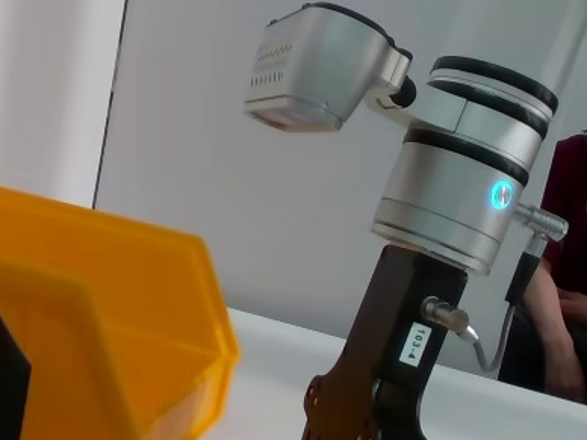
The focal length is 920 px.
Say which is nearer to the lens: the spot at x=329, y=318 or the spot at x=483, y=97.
The spot at x=483, y=97.
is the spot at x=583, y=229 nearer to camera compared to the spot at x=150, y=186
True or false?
False.
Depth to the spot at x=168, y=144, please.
865 millimeters.
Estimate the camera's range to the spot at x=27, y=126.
751 millimeters.
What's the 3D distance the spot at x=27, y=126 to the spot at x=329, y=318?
315 millimeters.
